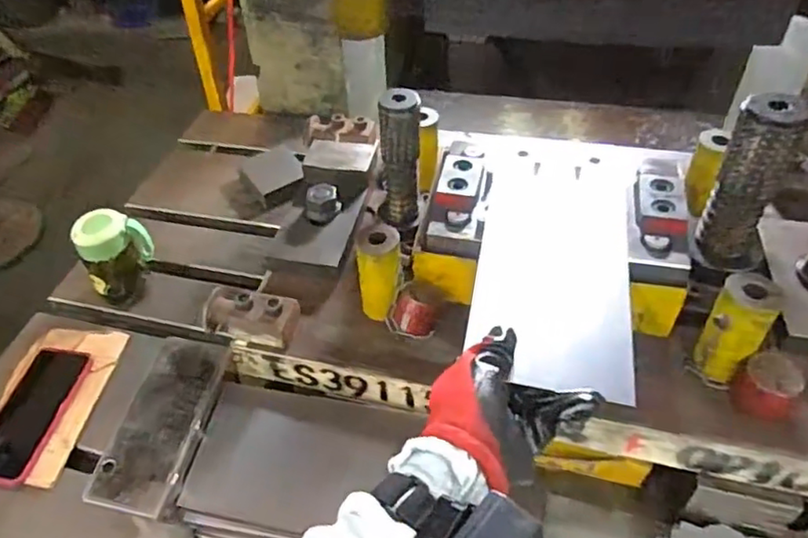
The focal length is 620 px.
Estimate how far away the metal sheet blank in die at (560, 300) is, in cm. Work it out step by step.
Edges: (553, 165), (553, 390)
Real size ≈ 19.5 cm
Apparent size = 390 - 165 = 225 px
Depth = focal length × real size / apparent size = 620 × 19.5 / 225 = 53.7 cm
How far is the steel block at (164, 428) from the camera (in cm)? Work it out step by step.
Edges: (206, 343), (119, 511)
Real size ≈ 17.0 cm
Apparent size = √((206 - 119)² + (511 - 343)²) = 189 px
Depth = focal length × real size / apparent size = 620 × 17.0 / 189 = 55.8 cm
